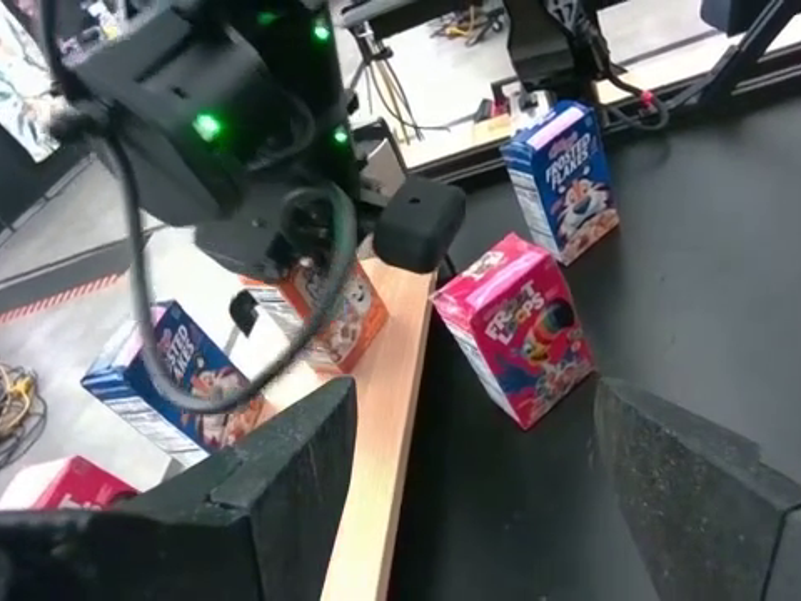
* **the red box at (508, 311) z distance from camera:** 34 centimetres
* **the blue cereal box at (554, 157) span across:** 8 centimetres
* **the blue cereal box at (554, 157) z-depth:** 44 centimetres
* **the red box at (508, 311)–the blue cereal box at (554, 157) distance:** 17 centimetres
